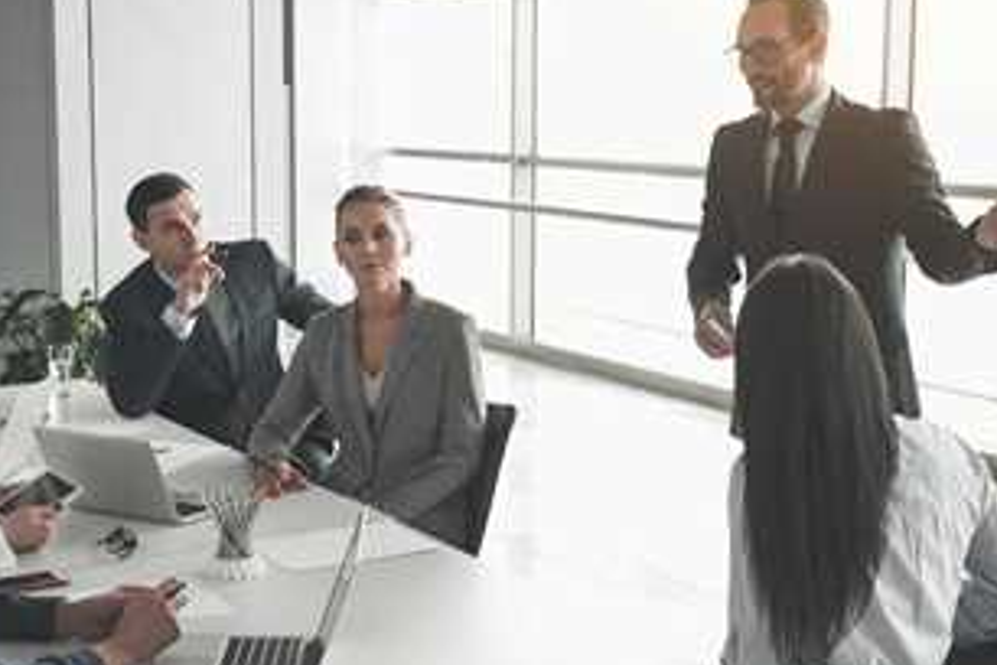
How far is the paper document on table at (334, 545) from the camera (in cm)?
279.7
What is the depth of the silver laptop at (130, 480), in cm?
293.9
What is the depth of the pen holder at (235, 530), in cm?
265.4
